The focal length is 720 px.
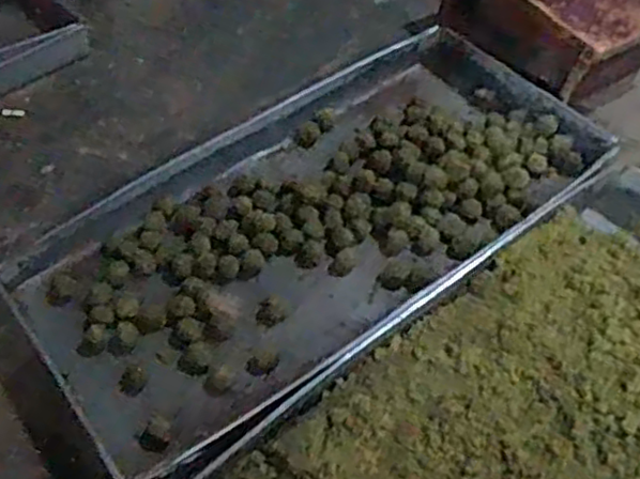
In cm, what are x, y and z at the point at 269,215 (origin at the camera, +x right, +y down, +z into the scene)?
(-7.1, -3.3, 99.0)

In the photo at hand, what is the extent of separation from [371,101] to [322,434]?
56.7 cm

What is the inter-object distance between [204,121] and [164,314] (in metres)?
0.37

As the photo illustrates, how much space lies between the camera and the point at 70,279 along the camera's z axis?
91.4cm

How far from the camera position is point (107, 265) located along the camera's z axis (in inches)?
36.43

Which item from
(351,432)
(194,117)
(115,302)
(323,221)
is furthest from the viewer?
(194,117)

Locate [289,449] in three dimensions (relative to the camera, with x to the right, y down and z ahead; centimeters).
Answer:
(-3.3, 22.2, 76.6)

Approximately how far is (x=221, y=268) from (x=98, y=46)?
1.646 feet

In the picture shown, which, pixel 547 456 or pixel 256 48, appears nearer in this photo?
pixel 547 456

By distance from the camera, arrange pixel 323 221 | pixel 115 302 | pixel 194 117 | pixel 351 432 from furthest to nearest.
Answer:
pixel 194 117 > pixel 323 221 > pixel 115 302 > pixel 351 432

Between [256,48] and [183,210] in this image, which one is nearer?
[183,210]

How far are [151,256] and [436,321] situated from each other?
14.65 inches

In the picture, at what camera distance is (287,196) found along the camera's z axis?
39.89 inches

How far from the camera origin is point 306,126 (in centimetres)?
109.6

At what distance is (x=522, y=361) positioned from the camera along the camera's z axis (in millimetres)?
875

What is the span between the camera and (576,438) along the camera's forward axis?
32.38 inches

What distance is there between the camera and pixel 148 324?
88.9 cm

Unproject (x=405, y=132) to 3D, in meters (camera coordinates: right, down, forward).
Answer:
(0.125, -0.161, 1.097)

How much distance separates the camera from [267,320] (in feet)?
2.98

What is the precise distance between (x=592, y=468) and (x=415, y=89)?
2.020ft

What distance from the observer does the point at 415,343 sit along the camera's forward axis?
2.834ft

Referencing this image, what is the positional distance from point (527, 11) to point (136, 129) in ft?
2.14

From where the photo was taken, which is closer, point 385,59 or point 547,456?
point 547,456
